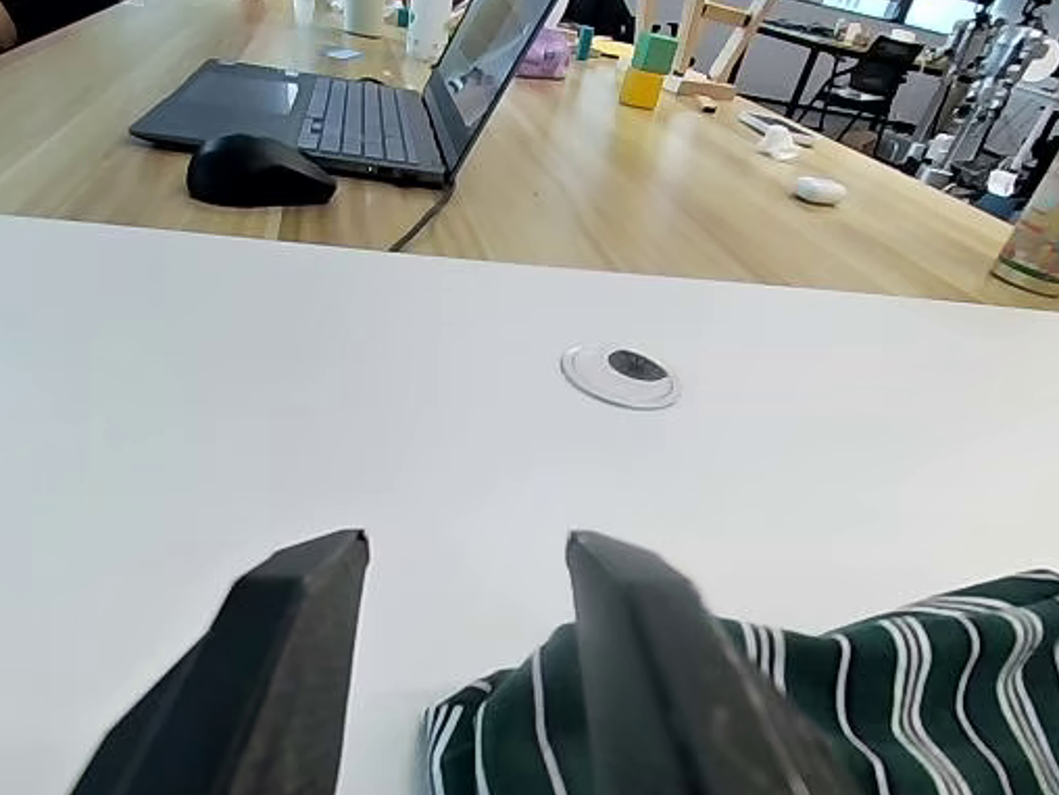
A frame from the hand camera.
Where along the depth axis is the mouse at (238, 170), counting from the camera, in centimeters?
42 centimeters or so.
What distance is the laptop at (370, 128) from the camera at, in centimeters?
I'd say 56 centimeters.
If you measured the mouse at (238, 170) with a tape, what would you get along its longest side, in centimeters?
9 centimeters, roughly.
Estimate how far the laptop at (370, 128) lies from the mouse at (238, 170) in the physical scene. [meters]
Estimated: 0.19 meters.
